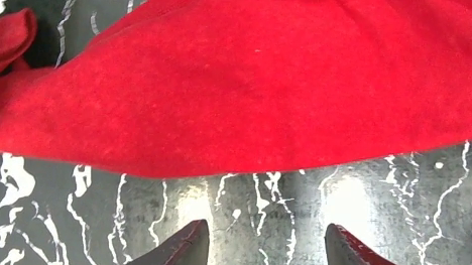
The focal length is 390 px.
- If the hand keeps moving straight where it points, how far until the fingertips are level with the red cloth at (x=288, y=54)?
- ~15.3 centimetres
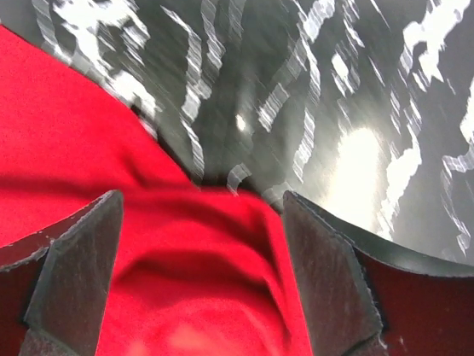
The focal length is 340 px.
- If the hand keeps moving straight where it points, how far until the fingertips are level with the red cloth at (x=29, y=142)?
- ~6.7 centimetres
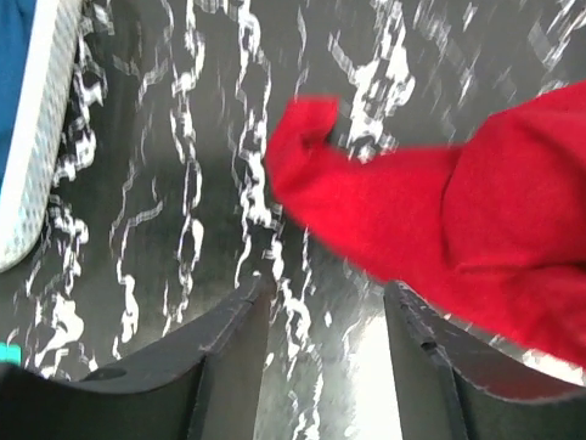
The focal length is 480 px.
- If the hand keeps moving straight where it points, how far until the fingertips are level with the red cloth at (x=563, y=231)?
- ~14.9 centimetres
